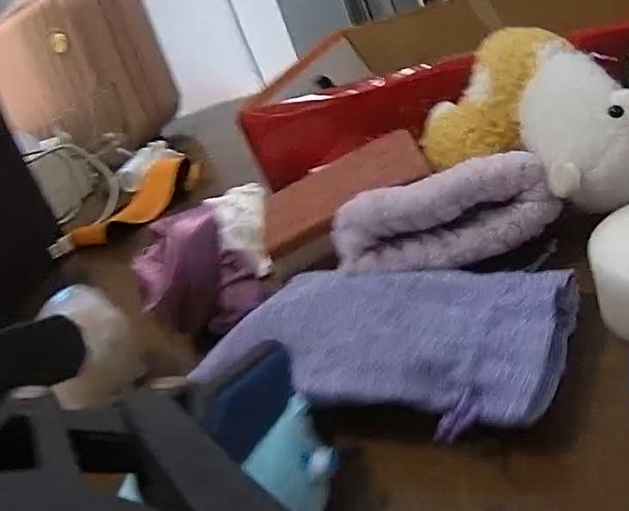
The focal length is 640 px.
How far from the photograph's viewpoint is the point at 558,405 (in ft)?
0.663

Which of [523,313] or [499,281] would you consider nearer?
[523,313]

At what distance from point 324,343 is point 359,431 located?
0.116ft

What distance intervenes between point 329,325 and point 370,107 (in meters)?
0.201

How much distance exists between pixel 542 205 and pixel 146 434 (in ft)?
0.713

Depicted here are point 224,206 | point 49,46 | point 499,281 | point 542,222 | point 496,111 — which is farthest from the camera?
point 49,46

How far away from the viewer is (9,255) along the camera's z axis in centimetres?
51.2

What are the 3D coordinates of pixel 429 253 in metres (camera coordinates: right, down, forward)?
(0.048, -0.001, 0.266)

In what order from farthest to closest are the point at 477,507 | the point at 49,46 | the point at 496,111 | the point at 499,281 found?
the point at 49,46 → the point at 496,111 → the point at 499,281 → the point at 477,507

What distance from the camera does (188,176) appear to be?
57.0cm

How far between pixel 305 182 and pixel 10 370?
0.836 feet

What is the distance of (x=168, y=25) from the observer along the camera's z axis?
306.9 cm

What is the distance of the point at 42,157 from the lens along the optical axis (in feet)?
2.134

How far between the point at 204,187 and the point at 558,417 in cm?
43.1

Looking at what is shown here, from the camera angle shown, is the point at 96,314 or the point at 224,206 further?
the point at 224,206

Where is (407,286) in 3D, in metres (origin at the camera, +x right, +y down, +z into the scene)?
(0.035, 0.012, 0.242)

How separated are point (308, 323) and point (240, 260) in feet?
0.300

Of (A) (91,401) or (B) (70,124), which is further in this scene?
(B) (70,124)

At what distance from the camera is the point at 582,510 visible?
0.165m

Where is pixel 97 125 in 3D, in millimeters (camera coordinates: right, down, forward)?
(-251, -140, 689)

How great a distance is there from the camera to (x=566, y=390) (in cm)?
20.6

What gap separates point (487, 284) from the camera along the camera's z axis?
23.6 centimetres

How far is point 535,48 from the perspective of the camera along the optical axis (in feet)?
0.918
